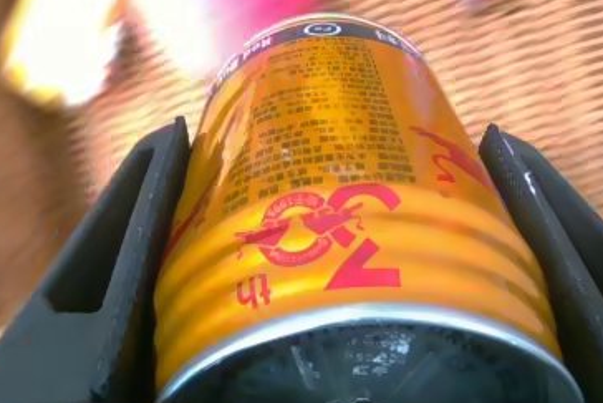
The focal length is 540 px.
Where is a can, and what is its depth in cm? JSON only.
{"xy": [350, 267], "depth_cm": 7.1}
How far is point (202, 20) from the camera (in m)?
0.189
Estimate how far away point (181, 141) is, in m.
0.121
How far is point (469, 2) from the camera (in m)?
0.238
